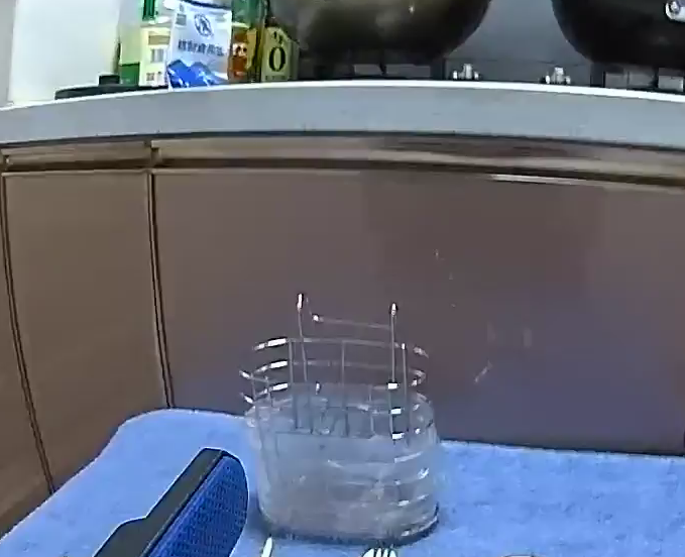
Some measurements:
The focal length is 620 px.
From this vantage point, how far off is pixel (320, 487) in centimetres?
roughly 43.6 cm
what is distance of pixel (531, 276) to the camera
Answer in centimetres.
roughly 53.5 cm
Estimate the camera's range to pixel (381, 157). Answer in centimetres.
roughly 55.2 cm
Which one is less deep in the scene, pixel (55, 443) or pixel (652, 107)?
pixel (652, 107)
